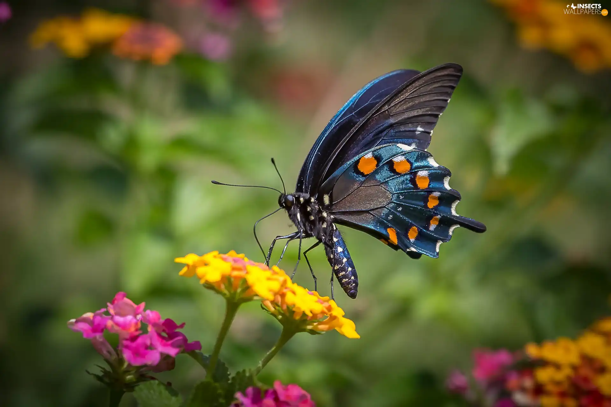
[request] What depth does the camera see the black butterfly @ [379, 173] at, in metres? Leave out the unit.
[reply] 0.235
